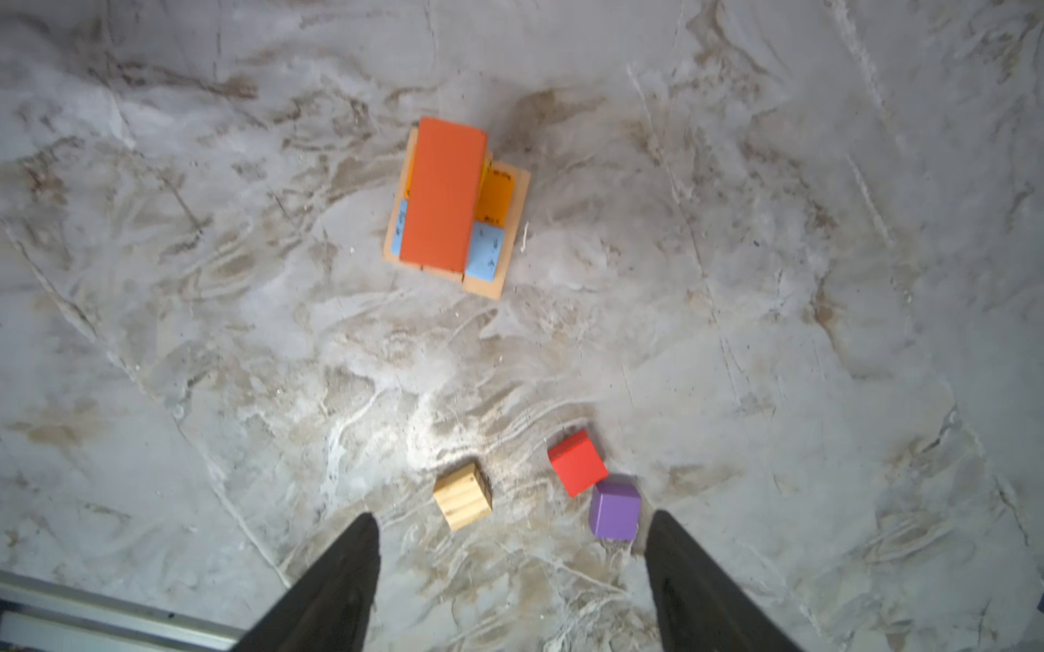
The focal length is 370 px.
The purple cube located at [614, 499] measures 1.3 inches across.
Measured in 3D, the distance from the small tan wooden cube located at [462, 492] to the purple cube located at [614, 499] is 4.1 inches.
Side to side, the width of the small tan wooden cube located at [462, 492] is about 1.3 inches.
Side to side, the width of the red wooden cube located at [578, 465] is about 1.2 inches.
